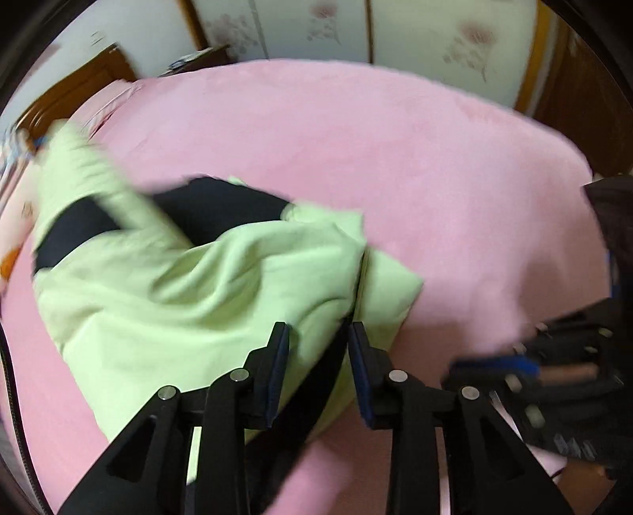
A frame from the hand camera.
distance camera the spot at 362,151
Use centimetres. 21.5 centimetres
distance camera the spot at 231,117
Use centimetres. 30.3 centimetres
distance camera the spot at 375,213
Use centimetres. 18.3 centimetres
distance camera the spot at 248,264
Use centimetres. 15.3 centimetres
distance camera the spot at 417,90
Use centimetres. 25.4 centimetres
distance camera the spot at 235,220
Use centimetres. 20.1 centimetres
